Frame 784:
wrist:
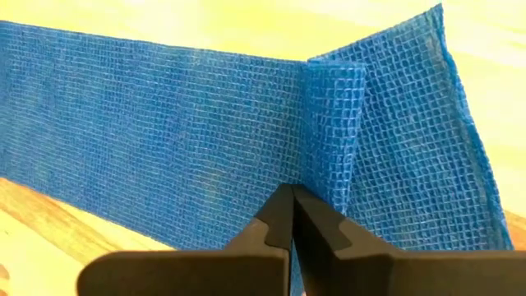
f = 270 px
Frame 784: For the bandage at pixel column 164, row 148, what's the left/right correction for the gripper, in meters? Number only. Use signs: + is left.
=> 0.063
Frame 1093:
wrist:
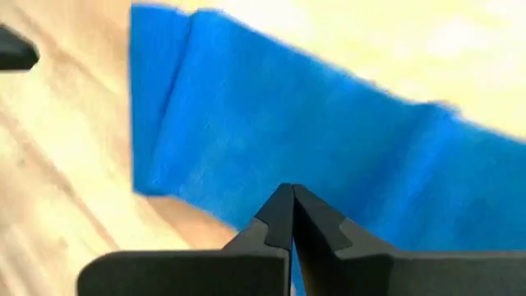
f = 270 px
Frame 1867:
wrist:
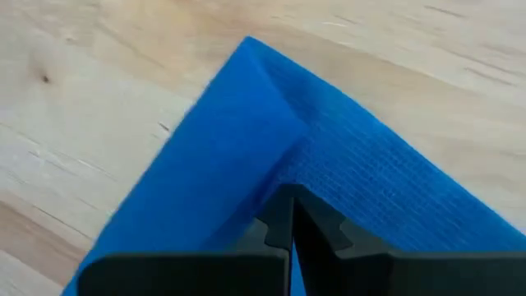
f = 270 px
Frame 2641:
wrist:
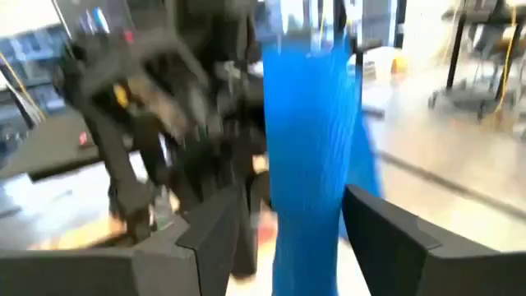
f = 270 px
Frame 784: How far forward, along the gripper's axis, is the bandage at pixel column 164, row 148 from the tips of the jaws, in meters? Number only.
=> 0.031
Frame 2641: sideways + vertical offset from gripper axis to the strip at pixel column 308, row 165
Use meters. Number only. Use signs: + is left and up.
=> -0.003, 0.019
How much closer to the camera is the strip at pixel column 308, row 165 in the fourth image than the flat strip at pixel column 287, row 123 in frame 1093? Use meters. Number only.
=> 0.041
